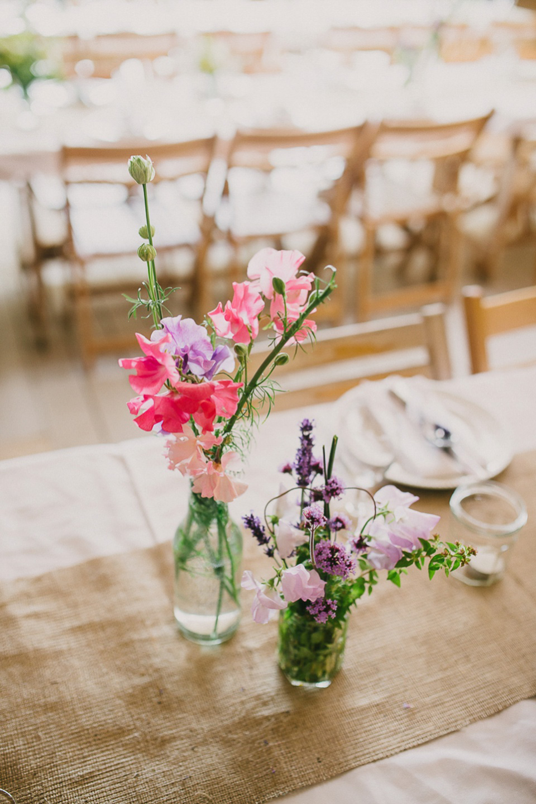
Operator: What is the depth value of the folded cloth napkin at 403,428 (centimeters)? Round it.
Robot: I'd say 136 centimeters.
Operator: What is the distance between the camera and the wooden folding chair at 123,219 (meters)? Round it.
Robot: It's about 2.63 meters away.
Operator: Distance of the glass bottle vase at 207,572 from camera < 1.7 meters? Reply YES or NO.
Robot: YES
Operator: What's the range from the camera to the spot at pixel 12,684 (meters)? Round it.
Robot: It's 1.09 meters away.
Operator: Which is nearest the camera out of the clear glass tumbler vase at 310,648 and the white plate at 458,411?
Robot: The clear glass tumbler vase is closer.
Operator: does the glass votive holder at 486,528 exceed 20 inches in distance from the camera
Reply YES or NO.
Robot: YES
